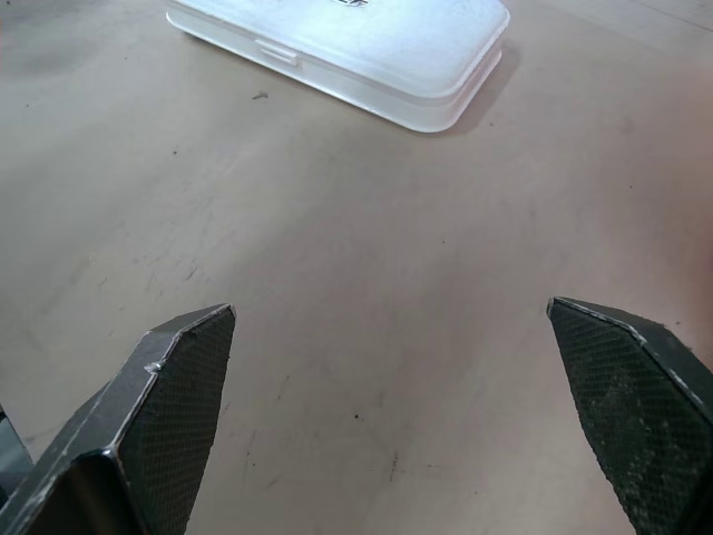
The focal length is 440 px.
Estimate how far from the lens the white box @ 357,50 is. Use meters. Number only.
0.206

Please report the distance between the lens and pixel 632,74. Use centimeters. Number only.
23.9

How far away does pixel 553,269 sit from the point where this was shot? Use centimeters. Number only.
17.7

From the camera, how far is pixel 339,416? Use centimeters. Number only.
14.7

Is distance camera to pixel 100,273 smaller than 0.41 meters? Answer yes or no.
Yes

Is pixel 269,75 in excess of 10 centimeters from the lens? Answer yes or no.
Yes

